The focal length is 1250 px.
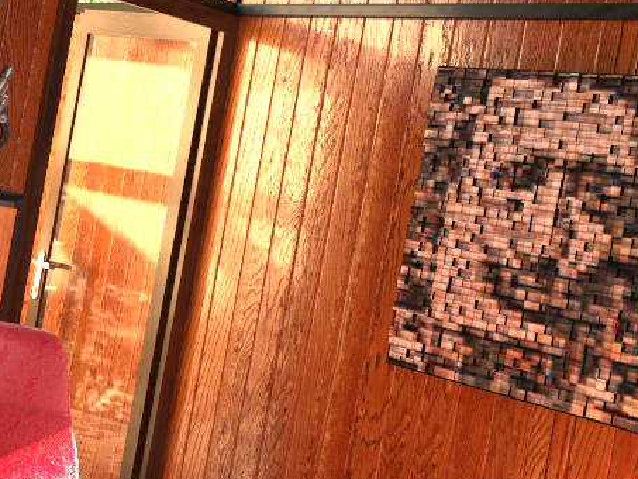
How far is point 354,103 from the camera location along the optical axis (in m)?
3.92

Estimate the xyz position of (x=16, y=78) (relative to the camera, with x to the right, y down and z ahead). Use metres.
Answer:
(-0.92, -0.49, 3.71)

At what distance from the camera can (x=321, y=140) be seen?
4.00 metres

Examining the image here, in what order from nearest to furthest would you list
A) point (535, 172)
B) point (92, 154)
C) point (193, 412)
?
point (535, 172)
point (193, 412)
point (92, 154)

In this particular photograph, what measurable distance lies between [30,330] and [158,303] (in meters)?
1.81

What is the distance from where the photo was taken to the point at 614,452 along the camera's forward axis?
3.21m

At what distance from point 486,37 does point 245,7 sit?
1.02 meters

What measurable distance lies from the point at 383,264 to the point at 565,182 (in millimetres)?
673

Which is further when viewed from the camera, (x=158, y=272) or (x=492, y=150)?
(x=158, y=272)

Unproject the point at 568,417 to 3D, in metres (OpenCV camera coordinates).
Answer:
(0.63, 0.45, 3.30)

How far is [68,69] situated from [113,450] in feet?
5.17

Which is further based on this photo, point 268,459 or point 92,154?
point 92,154

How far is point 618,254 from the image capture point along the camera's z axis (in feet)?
10.4

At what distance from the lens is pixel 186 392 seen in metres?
4.30

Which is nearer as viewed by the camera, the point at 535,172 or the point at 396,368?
the point at 535,172

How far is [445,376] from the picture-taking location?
349cm

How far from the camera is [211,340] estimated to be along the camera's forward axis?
424 cm

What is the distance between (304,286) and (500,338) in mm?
796

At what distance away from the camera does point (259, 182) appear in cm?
416

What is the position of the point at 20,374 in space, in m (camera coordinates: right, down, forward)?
(-0.61, 0.27, 2.52)

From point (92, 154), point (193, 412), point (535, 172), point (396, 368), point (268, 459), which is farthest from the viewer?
point (92, 154)

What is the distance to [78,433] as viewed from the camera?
4515 mm

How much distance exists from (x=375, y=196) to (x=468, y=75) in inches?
19.3
